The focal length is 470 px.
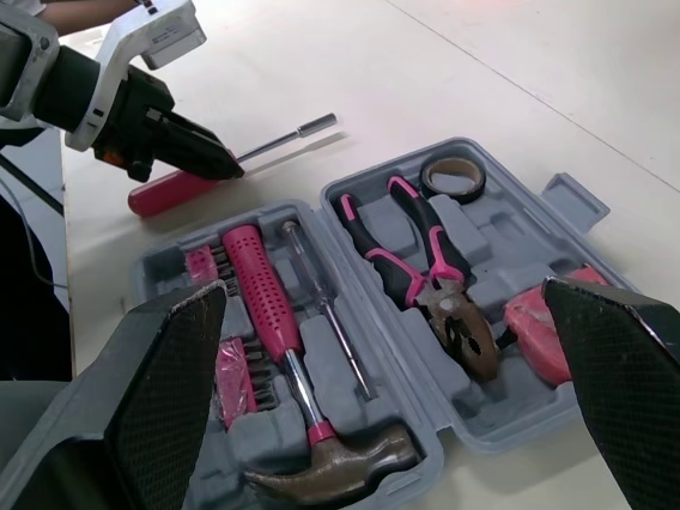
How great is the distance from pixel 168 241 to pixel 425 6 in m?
0.438

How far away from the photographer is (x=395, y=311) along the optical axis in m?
0.253

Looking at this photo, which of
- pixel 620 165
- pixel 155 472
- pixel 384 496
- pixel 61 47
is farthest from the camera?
pixel 620 165

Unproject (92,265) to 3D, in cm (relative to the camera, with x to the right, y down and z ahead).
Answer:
(-17.6, 0.7, 33.3)

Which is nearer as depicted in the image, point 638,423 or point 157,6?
point 638,423

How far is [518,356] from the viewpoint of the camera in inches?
9.19

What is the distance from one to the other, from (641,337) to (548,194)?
233 mm

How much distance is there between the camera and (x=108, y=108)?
286 mm

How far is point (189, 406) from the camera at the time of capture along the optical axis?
0.079 metres

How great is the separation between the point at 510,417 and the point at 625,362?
0.158m

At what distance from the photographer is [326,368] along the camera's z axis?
0.773ft

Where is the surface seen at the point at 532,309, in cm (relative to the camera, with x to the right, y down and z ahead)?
(9.9, 2.8, 23.7)

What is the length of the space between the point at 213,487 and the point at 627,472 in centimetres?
18.6

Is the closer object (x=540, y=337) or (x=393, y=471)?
(x=393, y=471)

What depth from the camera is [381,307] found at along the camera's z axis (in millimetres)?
254

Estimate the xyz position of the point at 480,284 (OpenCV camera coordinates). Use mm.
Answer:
(79, 16, 259)

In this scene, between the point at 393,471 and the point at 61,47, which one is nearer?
the point at 393,471

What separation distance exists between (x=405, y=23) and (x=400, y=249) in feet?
1.176

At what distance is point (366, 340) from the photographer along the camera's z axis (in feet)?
0.792

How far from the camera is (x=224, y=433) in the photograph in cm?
22.2

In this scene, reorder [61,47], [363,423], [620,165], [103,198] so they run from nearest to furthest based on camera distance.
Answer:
[363,423] → [61,47] → [620,165] → [103,198]

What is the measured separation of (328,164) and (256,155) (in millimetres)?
66

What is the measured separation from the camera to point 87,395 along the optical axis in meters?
0.060
